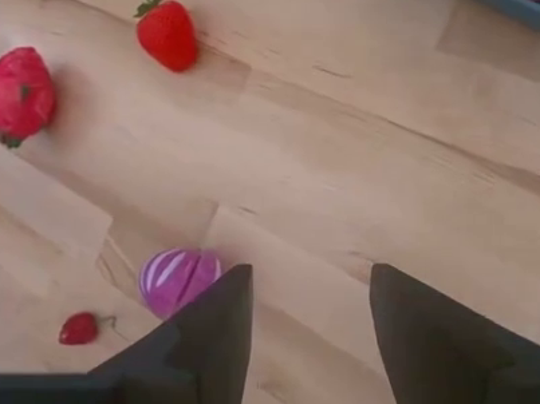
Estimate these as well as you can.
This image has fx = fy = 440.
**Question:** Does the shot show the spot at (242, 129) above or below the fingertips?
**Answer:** The spot at (242, 129) appears above the fingertips in the shot.

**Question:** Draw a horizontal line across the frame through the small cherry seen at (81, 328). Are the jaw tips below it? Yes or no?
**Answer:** No.

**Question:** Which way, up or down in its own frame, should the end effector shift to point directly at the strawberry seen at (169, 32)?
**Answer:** It's up.

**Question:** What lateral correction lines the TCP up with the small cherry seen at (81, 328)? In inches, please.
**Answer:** From here, 6.0 inches to the left.

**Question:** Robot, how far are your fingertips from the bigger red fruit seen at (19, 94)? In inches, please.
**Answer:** The gap is 11.9 inches.

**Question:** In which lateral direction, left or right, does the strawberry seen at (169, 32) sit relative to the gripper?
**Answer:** left

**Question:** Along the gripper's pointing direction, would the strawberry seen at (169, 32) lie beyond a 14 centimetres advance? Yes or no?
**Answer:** Yes

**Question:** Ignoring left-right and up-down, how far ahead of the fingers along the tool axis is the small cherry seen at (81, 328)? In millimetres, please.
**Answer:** Approximately 167 millimetres.

